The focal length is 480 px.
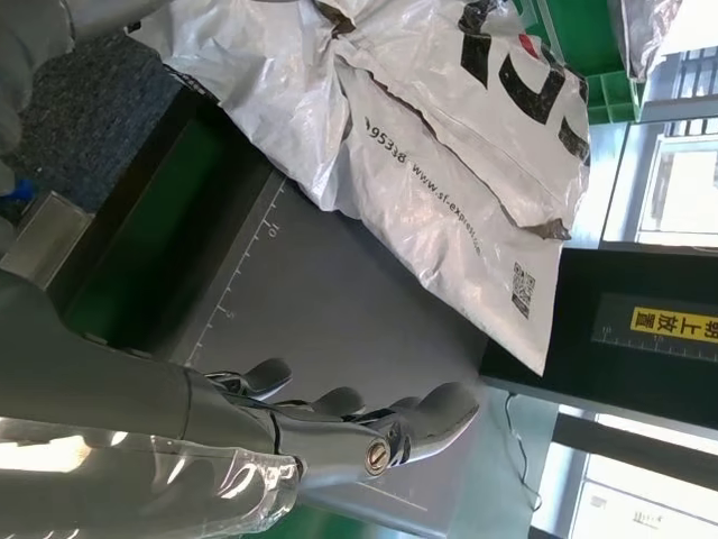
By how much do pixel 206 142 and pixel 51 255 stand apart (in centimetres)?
10.5

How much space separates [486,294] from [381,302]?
7.2cm

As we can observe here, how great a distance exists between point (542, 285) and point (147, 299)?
0.240 m

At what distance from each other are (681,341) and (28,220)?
464 mm

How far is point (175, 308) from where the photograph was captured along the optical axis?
0.217 metres

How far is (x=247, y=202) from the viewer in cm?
23.7

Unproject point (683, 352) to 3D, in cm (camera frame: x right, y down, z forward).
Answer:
(25.8, 6.6, 38.7)

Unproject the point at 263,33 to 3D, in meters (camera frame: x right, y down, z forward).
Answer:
(-0.036, -0.090, 0.182)

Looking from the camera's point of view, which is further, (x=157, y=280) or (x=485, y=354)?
(x=485, y=354)

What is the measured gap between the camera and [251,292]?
0.238m

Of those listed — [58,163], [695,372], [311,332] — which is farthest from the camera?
[58,163]

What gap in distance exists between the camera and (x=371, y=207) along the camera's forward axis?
24.2 cm

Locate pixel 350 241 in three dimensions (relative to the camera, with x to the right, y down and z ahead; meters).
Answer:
(-0.005, -0.017, 0.295)

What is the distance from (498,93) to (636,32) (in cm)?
23.9

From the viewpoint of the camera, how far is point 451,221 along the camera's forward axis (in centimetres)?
27.0

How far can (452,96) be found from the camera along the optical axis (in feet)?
0.890

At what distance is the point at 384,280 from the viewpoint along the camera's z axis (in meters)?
0.325

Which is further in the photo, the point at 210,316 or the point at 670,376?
the point at 670,376

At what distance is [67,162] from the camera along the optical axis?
0.852m

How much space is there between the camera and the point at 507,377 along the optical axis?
1.463 ft

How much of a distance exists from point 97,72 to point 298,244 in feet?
2.744

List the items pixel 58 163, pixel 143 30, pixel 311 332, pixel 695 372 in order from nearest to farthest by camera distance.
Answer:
1. pixel 143 30
2. pixel 311 332
3. pixel 695 372
4. pixel 58 163

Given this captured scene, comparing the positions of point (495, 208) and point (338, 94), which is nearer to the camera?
point (338, 94)
